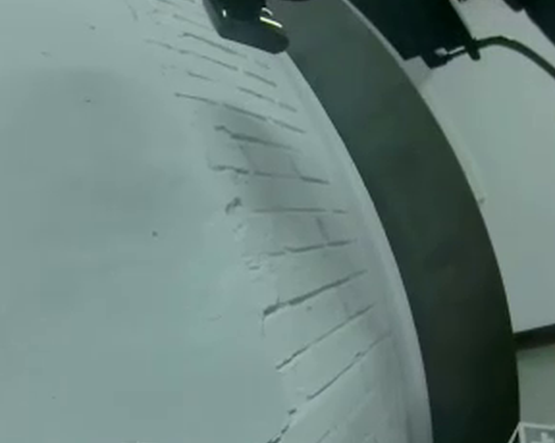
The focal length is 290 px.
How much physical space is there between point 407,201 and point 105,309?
27.25 inches

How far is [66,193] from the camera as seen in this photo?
209 mm

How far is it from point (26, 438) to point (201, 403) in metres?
0.15

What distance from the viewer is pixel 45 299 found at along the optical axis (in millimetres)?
157

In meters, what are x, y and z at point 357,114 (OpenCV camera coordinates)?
(0.200, -0.260, 0.773)

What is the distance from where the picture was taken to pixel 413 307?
71.2 centimetres

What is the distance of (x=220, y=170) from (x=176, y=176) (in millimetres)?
79

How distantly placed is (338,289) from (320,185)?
211 millimetres

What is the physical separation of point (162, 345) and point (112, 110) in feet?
0.86

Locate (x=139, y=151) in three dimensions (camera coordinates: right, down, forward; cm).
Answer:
(-13.9, -8.2, 29.6)

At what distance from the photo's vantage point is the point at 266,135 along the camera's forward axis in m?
0.54

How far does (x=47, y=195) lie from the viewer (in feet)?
0.64

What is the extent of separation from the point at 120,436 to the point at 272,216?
1.115ft

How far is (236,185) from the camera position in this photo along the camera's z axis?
0.40 m

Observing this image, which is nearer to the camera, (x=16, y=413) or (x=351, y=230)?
(x=16, y=413)

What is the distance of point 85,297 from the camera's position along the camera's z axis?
182mm

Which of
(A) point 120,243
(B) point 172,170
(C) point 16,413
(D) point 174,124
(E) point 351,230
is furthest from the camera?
(E) point 351,230

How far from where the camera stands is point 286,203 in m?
0.48

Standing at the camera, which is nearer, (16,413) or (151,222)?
(16,413)

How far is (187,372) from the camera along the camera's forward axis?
0.734ft

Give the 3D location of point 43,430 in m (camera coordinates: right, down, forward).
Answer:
(-0.145, 0.134, 0.113)

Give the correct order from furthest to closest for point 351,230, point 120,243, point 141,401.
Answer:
point 351,230, point 120,243, point 141,401

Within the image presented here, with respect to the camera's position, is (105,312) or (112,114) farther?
(112,114)
